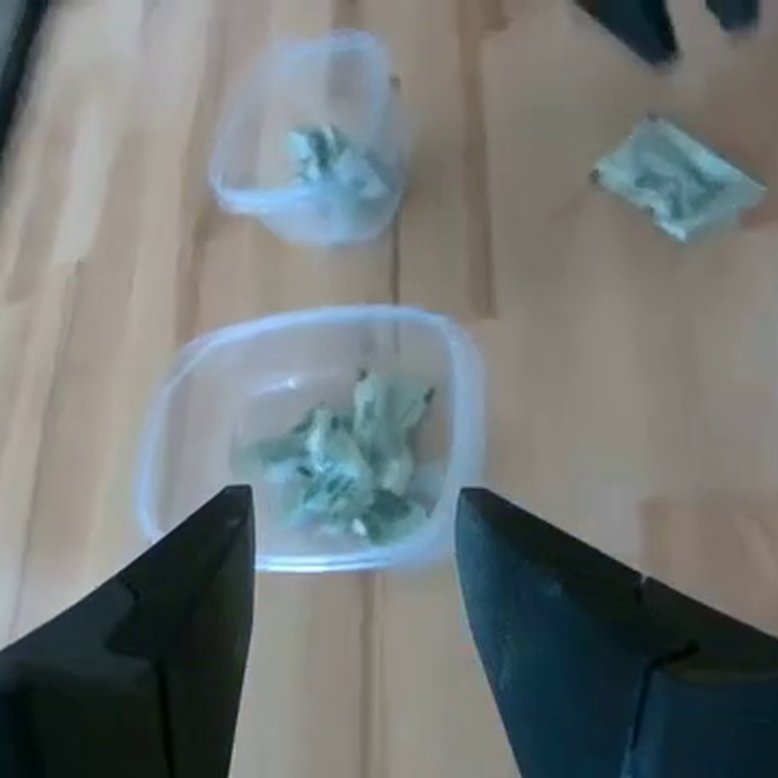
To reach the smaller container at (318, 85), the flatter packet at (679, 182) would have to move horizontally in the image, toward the left.
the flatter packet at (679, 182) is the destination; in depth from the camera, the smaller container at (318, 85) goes closer
